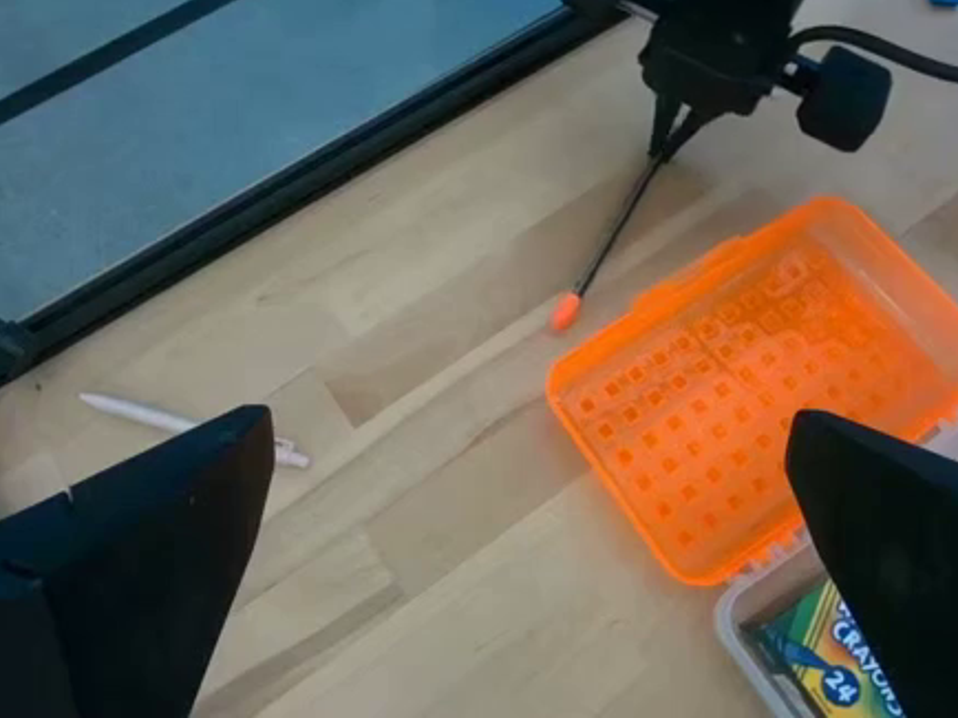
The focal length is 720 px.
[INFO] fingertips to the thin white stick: 0.368 m
